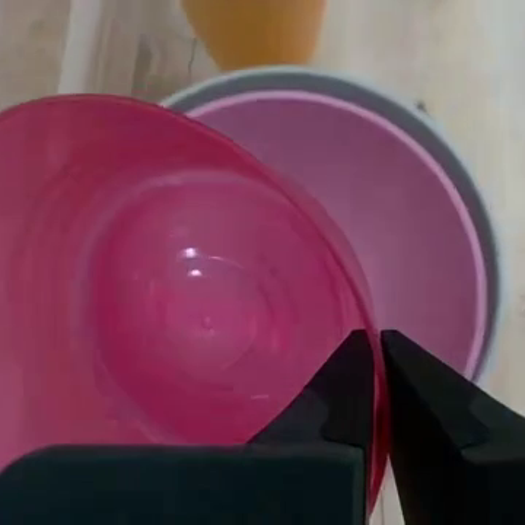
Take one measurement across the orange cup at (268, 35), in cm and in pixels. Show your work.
Actual span: about 5.6 cm
Edge pixels: (199, 35), (317, 35)
Apparent span = 317 - 199 = 118 px
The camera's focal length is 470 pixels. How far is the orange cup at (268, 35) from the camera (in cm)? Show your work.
Depth = focal length * actual span / apparent span = 470 * 5.6 / 118 = 22.3 cm
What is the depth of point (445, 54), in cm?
29.0
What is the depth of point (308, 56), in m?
0.25
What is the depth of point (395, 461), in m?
0.09
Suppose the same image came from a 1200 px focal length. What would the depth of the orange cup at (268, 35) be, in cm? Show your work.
Depth = focal length * actual span / apparent span = 1200 * 5.6 / 118 = 56.9 cm
